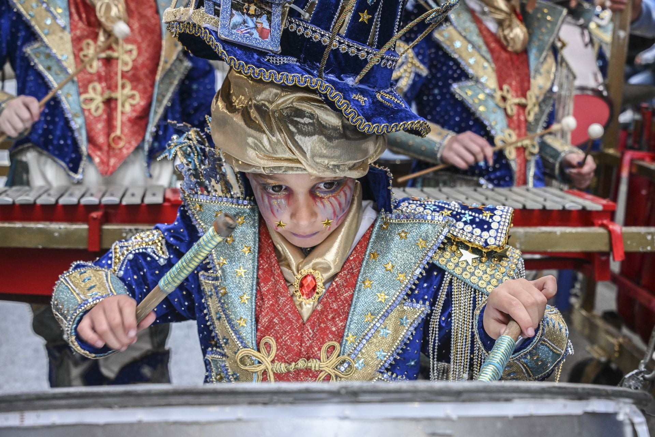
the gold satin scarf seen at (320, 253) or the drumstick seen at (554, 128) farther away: the drumstick
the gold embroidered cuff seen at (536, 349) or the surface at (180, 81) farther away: the surface at (180, 81)
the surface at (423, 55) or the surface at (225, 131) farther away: the surface at (423, 55)
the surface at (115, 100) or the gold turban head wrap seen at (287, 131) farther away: the surface at (115, 100)
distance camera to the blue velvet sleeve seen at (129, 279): 1.4 meters
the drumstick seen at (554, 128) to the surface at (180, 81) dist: 0.8 meters
